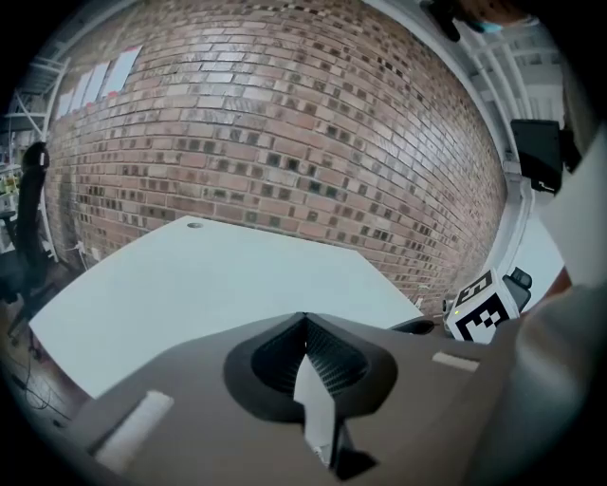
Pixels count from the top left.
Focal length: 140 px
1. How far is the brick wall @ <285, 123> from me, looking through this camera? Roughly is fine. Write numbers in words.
forty-five centimetres
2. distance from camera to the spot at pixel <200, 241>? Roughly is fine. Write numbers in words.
thirty-six centimetres
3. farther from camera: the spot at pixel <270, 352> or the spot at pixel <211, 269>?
the spot at pixel <211, 269>
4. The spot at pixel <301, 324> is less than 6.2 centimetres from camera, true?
nope
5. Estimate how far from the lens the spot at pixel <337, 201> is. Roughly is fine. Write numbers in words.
sixty centimetres
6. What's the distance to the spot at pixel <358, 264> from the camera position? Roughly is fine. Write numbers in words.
fifty-three centimetres
